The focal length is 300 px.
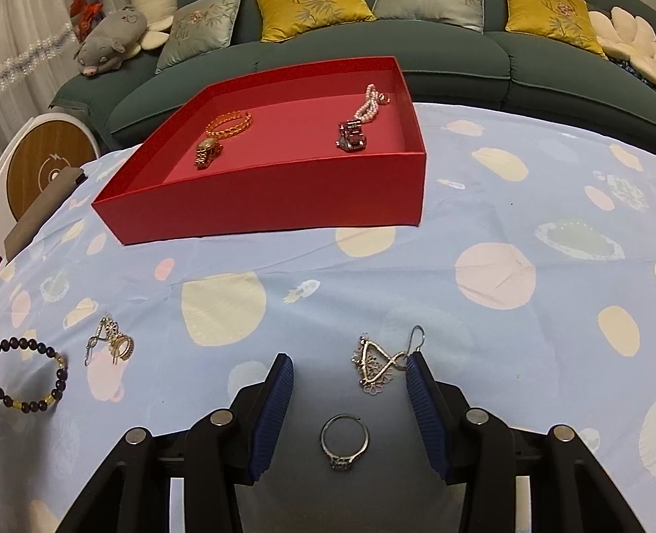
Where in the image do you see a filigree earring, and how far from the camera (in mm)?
(384, 362), 127 mm

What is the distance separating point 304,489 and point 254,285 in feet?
0.35

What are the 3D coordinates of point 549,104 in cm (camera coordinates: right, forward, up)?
(59.9, 58.1, 46.2)

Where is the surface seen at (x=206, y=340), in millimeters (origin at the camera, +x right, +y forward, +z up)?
(-66, 150, -39)

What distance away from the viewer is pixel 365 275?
158 mm

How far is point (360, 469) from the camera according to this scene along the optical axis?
0.328 feet

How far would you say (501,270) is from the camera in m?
0.14

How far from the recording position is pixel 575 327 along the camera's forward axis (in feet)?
0.38

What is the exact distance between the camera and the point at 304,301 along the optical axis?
0.500 feet

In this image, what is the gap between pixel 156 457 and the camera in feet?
0.20

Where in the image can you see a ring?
[344,441]

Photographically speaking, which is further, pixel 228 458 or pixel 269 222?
pixel 269 222

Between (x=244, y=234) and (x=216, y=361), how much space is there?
0.290 ft

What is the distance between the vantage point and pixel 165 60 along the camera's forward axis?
99.1 centimetres

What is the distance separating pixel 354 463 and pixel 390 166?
137 millimetres

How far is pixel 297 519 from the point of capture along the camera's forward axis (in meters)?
0.09

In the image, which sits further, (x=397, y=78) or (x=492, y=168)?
(x=397, y=78)

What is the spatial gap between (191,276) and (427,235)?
0.485 ft

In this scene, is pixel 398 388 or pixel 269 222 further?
pixel 269 222
